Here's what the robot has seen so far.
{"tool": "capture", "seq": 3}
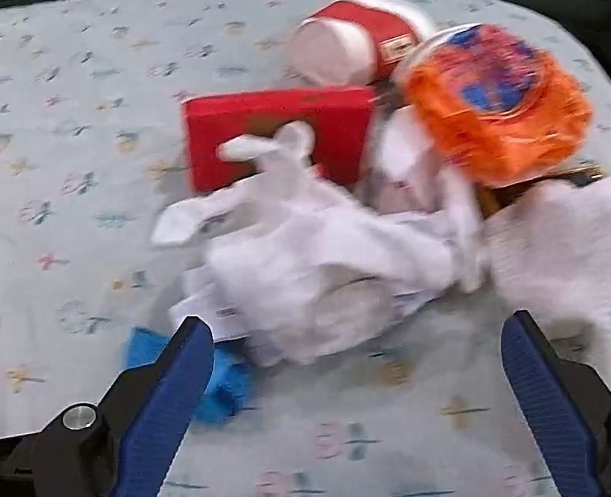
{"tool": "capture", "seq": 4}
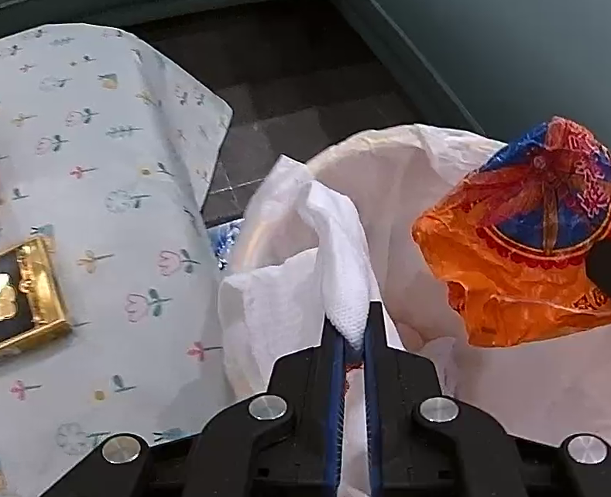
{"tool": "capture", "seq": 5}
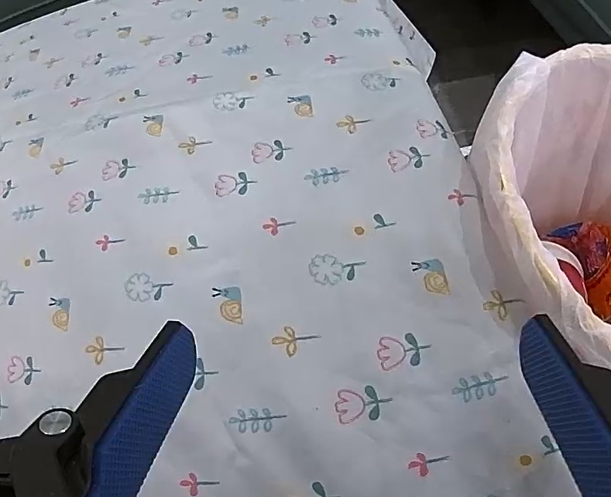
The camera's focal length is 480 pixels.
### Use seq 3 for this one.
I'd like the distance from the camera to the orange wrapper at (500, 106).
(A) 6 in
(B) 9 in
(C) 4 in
B

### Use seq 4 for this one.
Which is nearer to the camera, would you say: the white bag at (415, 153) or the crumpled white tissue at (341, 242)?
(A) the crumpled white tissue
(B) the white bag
A

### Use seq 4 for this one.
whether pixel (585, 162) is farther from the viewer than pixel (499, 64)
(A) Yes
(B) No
B

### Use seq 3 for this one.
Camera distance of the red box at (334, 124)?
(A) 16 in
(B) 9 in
B

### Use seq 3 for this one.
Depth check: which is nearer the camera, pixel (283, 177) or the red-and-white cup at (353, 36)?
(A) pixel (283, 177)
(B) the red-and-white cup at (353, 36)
A

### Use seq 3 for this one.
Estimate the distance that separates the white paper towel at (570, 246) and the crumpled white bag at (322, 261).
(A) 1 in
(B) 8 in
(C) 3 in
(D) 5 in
D

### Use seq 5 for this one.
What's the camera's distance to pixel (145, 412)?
4 in

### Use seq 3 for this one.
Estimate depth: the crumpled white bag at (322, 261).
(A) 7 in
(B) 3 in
A

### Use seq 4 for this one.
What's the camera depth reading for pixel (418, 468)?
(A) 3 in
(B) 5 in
A

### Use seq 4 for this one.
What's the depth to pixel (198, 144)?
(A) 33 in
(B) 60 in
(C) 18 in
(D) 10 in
C

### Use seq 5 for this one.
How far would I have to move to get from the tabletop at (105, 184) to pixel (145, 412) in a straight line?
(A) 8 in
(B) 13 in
A

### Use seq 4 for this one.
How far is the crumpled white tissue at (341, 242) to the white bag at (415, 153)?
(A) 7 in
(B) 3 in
A

